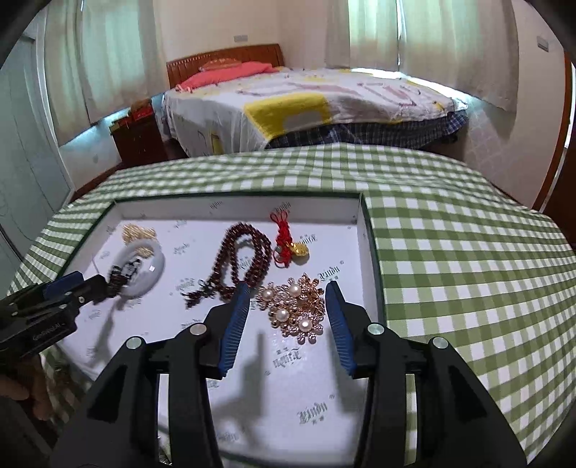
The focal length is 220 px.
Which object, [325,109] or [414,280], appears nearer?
[414,280]

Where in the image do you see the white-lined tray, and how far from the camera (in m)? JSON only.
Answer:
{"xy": [364, 230], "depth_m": 0.183}

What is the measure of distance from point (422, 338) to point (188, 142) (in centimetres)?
124.5

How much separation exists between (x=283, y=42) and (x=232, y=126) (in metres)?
2.507

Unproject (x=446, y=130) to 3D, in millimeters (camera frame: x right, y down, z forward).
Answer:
(892, -571, 915)

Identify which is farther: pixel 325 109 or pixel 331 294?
pixel 325 109

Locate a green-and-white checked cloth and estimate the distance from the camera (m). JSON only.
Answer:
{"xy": [450, 259], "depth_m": 0.174}

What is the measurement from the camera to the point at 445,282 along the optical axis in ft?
0.518

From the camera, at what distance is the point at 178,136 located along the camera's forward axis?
4.342 ft

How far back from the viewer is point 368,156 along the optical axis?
1.191 ft

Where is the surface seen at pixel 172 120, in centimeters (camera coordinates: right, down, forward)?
(-86.3, -84.0, 135.0)

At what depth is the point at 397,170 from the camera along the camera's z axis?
335 millimetres

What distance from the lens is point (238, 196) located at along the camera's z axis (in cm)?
22.0

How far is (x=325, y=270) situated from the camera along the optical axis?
0.181 metres

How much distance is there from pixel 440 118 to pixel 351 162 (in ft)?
3.018

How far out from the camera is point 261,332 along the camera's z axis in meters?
0.146

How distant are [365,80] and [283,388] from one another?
3.936 ft

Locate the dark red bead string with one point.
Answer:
(245,259)

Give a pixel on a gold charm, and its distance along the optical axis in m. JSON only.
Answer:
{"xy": [300, 250], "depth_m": 0.187}

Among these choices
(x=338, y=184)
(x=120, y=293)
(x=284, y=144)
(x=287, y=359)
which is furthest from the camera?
(x=284, y=144)

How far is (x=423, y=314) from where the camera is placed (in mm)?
142
